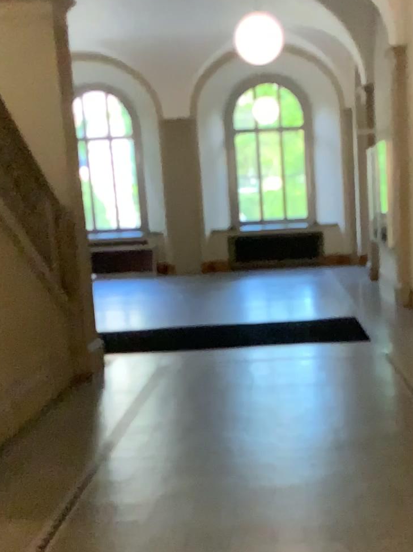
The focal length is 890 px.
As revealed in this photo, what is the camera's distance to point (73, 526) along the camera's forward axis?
4.18m

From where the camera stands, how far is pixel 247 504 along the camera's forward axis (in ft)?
13.9

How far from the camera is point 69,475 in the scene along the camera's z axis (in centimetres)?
500

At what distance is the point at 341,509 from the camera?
408 centimetres

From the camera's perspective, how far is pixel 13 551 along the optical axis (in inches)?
154
